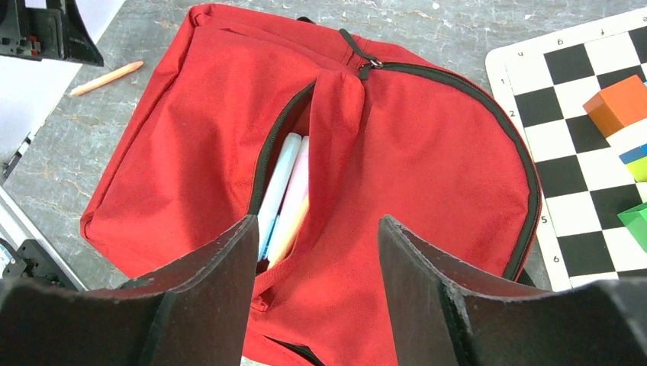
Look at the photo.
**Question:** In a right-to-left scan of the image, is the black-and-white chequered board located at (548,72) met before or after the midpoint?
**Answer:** before

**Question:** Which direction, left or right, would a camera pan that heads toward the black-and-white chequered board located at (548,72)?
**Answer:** right

